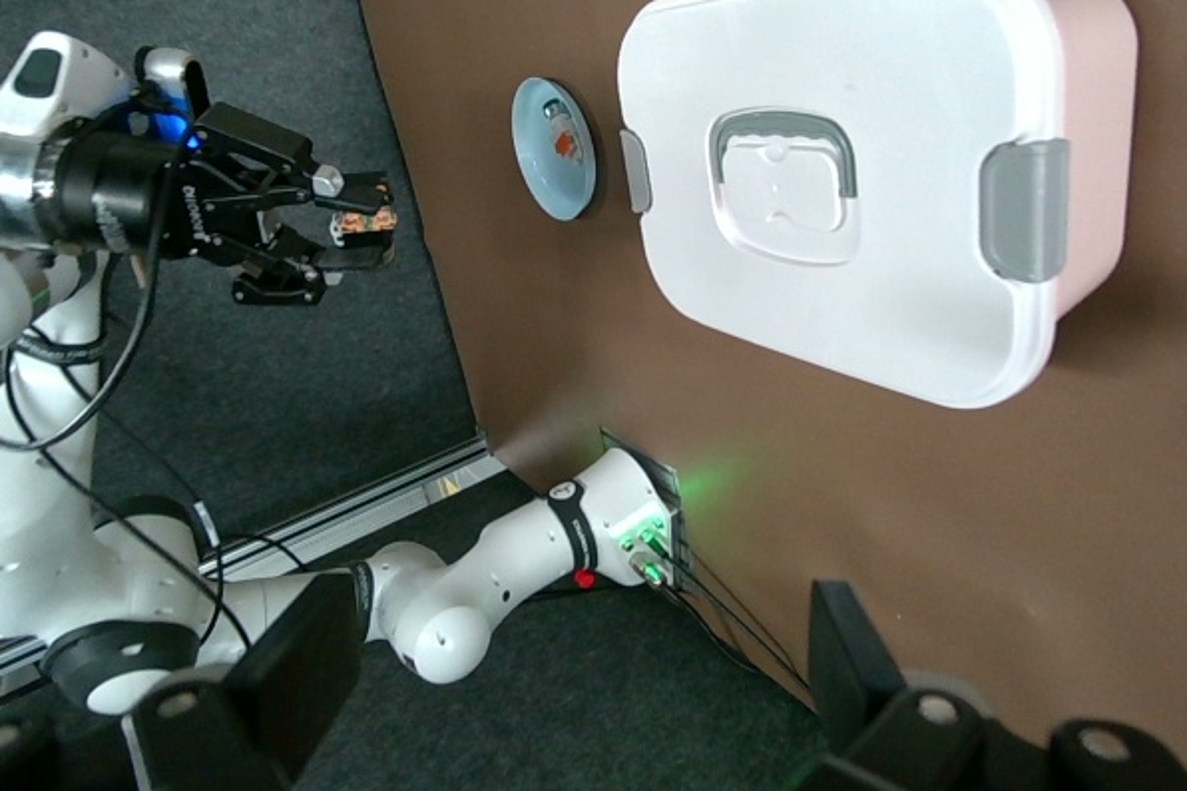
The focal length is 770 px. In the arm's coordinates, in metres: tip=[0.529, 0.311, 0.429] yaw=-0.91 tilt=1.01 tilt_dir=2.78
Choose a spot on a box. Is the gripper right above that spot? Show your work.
Box: at (857, 216)
Going straight down, the gripper lands: right of the picture
Offset right in the picture ≈ -0.154 m
Offset up in the picture ≈ -0.050 m
Picture right, in the arm's axes = (cos(yaw), sin(yaw)) = (cos(-0.91), sin(-0.91)) = (0.614, -0.790)
Picture up, in the arm's axes = (-sin(yaw), cos(yaw)) = (0.790, 0.614)
Move = offset right · picture right + offset up · picture up = -0.154 · (0.614, -0.790) + (-0.050) · (0.790, 0.614) = (-0.134, 0.091) m
Goal = tip + move = (0.529, 0.311) + (-0.134, 0.091) = (0.395, 0.402) m
Distance to move = √((-0.134)² + 0.091²) = 0.162 m
Lined up (within 0.02 m)? 0.162 ≥ 0.02, so no
